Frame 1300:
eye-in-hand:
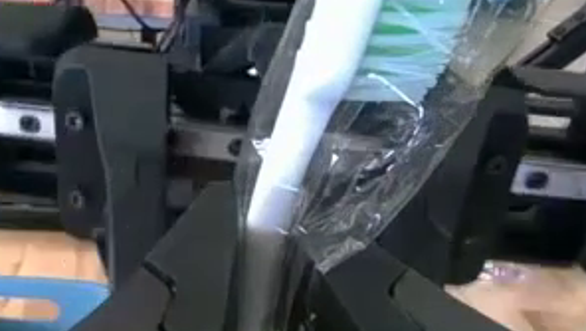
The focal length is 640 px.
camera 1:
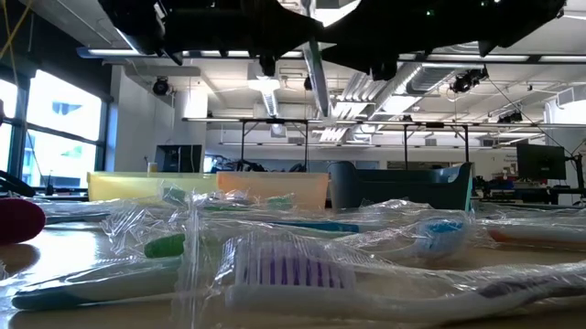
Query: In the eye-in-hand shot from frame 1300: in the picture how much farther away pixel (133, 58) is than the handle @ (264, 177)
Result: ~7.5 cm.
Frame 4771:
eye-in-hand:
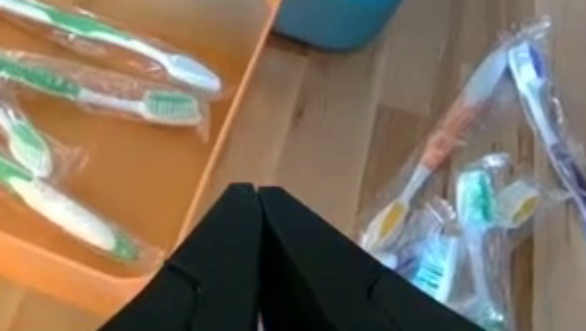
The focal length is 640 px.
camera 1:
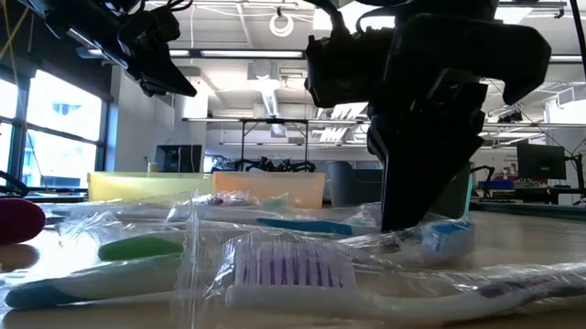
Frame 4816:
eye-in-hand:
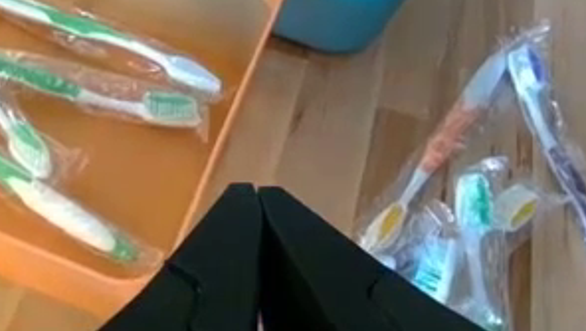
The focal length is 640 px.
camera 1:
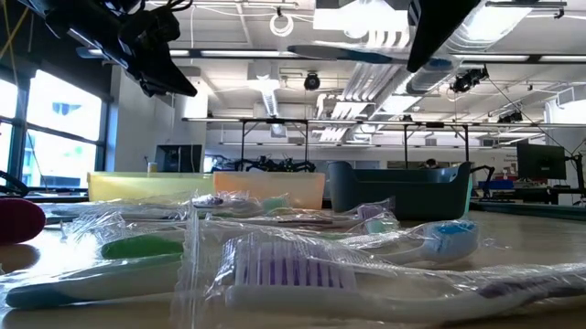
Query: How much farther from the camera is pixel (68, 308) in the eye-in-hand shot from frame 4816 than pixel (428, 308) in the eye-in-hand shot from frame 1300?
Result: 20.3 cm.
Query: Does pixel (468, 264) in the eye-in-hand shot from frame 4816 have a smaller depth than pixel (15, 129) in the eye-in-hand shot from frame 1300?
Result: Nope.
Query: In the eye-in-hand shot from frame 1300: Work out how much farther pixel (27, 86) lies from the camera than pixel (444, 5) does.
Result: ~9.3 cm.
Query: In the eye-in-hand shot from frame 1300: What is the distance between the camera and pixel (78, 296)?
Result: ~36.2 cm.
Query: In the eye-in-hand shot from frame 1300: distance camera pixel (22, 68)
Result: ~16.7 cm.
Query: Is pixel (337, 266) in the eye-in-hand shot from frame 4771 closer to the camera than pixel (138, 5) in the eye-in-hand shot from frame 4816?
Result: Yep.
